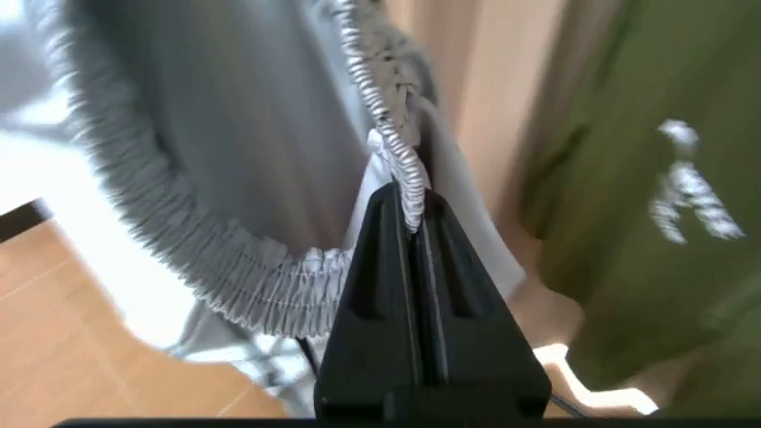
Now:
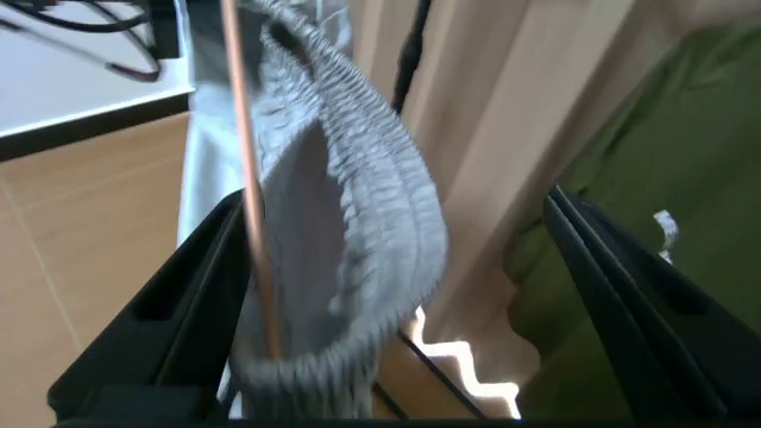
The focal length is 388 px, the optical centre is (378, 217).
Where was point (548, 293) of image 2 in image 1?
[572, 239]
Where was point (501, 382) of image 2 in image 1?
[548, 345]
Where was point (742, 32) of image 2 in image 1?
out of view
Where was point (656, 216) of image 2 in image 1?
[661, 128]
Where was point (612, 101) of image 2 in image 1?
[594, 24]
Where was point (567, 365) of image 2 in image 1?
[607, 308]
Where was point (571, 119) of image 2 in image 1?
[554, 54]
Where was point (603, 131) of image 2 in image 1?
[591, 57]
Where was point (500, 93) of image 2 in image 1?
[478, 48]
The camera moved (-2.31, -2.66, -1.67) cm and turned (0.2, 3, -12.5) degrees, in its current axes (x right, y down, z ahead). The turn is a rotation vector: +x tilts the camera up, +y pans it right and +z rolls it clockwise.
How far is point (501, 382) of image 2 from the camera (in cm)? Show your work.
Same point in image 1: (548, 345)
Lens distortion: small
With the camera's turn undone = (548, 345) rotated by (-0.2, -3, 12.5) degrees = (494, 375)
Shift in x = 494 − 501 = -7 px, too small to triangulate
Estimated depth ≈ 107.5 cm
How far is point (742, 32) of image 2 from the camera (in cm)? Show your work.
Same point in image 1: out of view, so can't triangulate
Estimated depth ≈ 37.6 cm
